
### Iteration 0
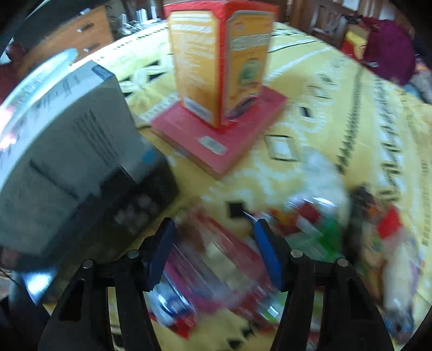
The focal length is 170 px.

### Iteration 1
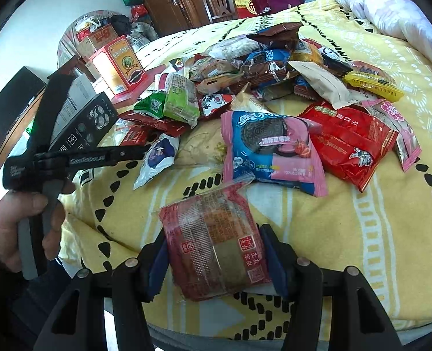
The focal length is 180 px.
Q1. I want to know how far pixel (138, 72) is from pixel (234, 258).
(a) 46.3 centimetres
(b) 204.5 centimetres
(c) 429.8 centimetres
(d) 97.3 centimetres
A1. (a)

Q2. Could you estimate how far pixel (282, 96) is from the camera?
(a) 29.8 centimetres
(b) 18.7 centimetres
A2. (b)

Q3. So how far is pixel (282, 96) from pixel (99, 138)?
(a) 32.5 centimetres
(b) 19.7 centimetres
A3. (a)

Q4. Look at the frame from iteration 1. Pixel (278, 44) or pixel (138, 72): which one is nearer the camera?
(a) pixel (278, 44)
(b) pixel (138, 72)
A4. (a)

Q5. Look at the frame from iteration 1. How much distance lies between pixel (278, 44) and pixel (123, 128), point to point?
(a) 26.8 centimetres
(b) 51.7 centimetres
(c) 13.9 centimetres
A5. (a)

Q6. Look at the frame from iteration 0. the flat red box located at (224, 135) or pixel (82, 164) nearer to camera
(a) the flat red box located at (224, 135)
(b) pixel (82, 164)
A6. (b)

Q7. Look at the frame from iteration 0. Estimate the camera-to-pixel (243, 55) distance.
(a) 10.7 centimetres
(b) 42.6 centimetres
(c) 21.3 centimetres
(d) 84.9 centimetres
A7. (a)

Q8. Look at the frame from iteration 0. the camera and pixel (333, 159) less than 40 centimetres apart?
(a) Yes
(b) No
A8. (a)

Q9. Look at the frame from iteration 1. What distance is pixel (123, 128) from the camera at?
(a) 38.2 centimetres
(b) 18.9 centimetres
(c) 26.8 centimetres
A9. (c)

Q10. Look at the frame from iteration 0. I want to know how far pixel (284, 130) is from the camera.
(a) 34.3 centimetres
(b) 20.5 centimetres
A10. (b)

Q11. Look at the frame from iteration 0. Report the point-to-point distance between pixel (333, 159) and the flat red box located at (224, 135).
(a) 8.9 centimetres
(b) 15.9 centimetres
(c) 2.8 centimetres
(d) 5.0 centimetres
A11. (b)

